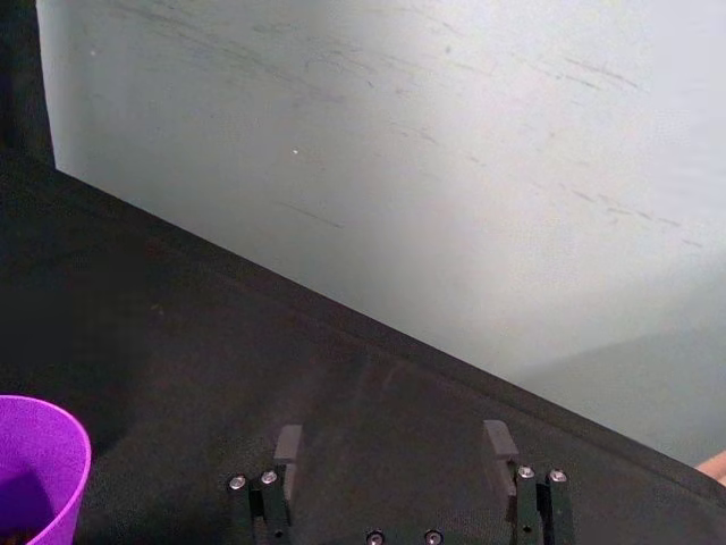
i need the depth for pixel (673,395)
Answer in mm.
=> Roughly 659 millimeters
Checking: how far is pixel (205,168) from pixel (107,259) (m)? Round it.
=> Roughly 0.43 meters
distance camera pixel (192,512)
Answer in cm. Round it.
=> Roughly 23 centimeters
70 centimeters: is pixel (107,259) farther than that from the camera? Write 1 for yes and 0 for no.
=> 0
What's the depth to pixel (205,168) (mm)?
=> Roughly 769 millimeters
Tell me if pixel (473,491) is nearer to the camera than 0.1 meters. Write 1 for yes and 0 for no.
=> 0
